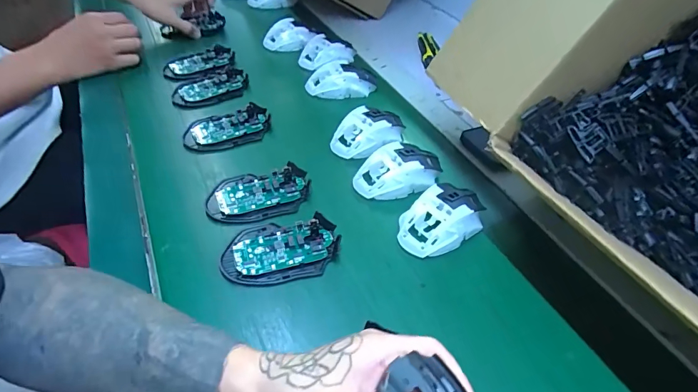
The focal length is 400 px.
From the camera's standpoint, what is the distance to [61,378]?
264 mm

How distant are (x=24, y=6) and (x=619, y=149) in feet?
3.99

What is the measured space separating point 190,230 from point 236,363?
22.4 centimetres

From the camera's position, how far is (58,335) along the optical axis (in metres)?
0.26

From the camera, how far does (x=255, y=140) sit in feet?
1.77

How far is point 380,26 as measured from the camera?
0.94 m

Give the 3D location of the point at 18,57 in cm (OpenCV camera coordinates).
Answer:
(-49.6, -20.8, 59.4)

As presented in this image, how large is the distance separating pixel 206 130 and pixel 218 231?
17.3 cm

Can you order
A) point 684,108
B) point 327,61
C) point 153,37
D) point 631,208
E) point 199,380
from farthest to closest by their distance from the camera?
point 153,37 > point 327,61 > point 684,108 > point 631,208 > point 199,380

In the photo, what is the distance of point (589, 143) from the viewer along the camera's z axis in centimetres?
35.1

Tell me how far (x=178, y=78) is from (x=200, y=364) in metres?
0.52

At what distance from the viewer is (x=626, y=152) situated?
1.157 feet

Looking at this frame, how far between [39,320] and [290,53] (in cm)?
60.3

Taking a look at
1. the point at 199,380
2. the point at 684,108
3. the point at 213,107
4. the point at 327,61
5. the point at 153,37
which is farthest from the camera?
the point at 153,37

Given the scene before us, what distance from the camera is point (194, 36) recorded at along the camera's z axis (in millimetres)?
745

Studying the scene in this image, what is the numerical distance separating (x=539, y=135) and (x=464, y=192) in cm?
10.6

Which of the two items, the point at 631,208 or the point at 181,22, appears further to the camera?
the point at 181,22

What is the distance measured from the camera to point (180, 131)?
1.770 ft

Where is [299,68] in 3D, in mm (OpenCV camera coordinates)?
(-88, -225, 700)

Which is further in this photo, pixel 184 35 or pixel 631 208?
pixel 184 35

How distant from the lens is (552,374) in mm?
341

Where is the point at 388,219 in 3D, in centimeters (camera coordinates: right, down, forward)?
(4.6, 2.8, 45.8)

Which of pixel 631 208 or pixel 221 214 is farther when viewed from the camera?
pixel 221 214
